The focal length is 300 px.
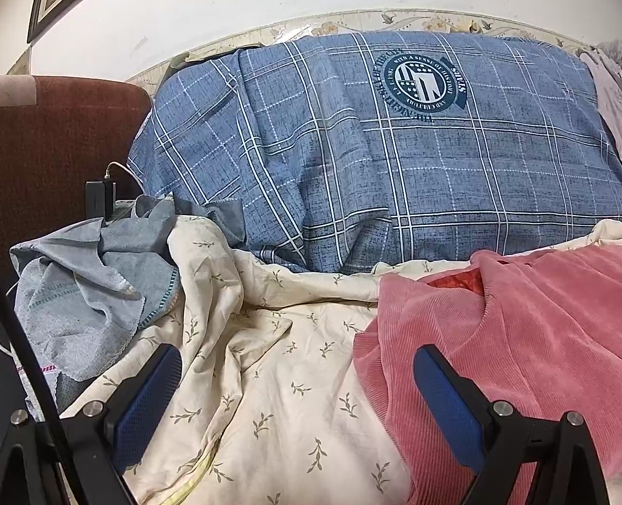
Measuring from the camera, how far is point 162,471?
14.4 cm

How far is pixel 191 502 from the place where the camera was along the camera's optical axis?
124 mm

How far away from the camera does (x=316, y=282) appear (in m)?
0.341

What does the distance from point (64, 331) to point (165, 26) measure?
94.0 centimetres

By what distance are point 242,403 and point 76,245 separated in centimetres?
24.6

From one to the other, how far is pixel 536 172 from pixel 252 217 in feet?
1.509

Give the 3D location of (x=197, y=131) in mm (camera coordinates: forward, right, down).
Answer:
(446, -191, -209)

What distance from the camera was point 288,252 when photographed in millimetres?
388

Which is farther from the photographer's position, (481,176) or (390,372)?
(481,176)

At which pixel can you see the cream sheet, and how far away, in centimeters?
(273, 390), 23.1 centimeters

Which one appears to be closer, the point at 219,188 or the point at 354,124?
the point at 354,124

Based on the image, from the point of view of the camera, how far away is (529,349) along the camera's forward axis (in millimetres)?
153

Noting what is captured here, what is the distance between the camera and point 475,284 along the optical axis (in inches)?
10.80

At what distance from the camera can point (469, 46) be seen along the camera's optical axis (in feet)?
1.277

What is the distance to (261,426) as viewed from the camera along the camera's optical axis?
19.3 centimetres

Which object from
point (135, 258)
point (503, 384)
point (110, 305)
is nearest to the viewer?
point (503, 384)

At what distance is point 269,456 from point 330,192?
0.335 meters

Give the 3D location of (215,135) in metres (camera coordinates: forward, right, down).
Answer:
(0.448, -0.158, -0.197)
